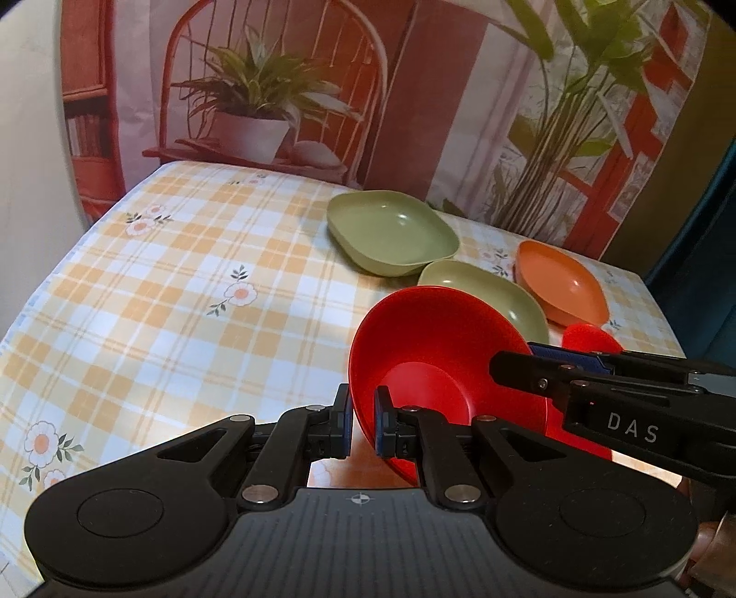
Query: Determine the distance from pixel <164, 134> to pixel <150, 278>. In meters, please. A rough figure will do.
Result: ~0.39 meters
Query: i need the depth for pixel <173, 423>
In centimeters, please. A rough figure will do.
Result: ~20 centimeters
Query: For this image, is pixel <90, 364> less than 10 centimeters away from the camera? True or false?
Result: False
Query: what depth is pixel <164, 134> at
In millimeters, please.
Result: ~490 millimeters
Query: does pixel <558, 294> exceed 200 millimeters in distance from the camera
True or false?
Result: True
